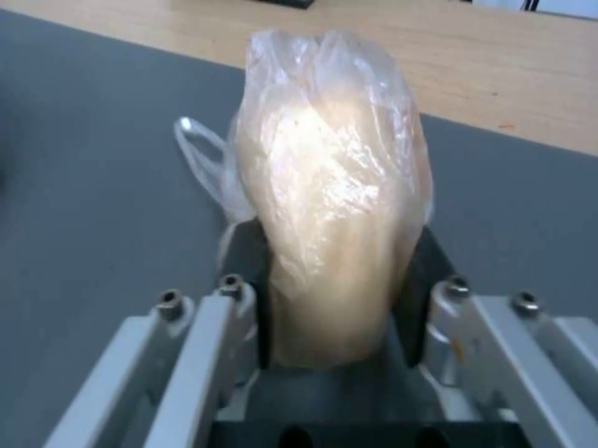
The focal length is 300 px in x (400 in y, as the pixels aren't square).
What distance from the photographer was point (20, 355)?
107 mm

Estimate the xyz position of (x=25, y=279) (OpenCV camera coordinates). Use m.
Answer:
(-0.114, 0.017, 0.124)

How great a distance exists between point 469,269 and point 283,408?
8.9 cm

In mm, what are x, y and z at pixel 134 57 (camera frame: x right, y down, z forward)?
(-137, -104, 246)

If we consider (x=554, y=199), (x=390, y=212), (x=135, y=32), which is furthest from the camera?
(x=135, y=32)

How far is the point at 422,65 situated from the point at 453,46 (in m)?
0.06

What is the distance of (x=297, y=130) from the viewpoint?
0.10 metres

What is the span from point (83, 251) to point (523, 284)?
0.622 feet

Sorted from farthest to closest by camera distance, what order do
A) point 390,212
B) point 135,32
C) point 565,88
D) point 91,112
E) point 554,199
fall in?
point 135,32 → point 565,88 → point 91,112 → point 554,199 → point 390,212

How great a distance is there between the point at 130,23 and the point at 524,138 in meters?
0.35

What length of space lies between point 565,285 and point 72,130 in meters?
0.27

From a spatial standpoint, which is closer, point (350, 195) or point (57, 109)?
point (350, 195)

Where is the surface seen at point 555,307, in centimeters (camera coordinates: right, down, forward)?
(10.1, 2.4, 11.9)

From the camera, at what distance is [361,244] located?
0.297 ft

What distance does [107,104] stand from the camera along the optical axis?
0.666 ft

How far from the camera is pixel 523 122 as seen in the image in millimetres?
204

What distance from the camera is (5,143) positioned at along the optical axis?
0.580ft

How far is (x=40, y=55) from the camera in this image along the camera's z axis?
0.814ft

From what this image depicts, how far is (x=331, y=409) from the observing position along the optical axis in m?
0.10

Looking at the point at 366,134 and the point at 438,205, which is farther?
the point at 438,205

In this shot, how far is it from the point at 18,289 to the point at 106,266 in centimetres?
3.3

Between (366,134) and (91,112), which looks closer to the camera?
(366,134)

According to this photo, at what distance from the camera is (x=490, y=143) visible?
0.607 feet
